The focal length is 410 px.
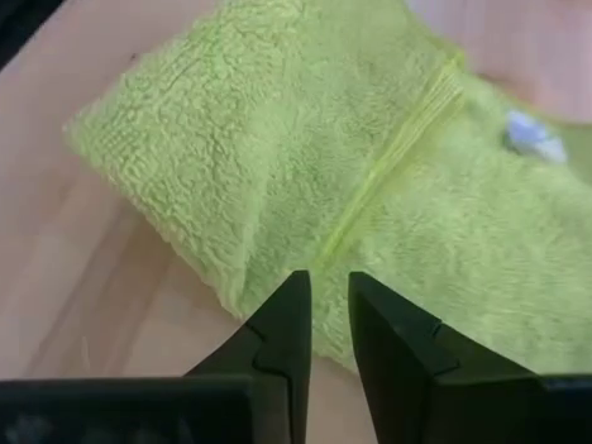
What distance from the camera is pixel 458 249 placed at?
0.156m

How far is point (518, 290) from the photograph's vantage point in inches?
6.04

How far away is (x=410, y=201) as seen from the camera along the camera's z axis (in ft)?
0.529

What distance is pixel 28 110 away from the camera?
0.542 ft

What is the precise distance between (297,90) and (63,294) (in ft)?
0.367

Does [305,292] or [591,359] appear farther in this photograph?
[591,359]

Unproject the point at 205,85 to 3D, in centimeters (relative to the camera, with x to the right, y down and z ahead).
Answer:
(-3.2, -4.8, 14.6)

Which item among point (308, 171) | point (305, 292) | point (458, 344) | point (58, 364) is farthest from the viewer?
point (308, 171)

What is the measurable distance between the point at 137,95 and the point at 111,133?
16mm

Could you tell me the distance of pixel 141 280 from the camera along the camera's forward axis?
0.142 meters

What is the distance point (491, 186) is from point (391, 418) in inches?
4.97

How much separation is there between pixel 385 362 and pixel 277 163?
0.301 feet

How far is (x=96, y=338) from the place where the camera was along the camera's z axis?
0.133 m

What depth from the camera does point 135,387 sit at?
0.035m

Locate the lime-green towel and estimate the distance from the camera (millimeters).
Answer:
[402, 182], 164 millimeters

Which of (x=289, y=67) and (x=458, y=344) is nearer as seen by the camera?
(x=458, y=344)

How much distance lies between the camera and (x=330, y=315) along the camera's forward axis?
0.454 ft

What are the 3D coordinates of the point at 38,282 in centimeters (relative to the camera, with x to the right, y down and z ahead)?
(-8.6, 2.0, 13.8)
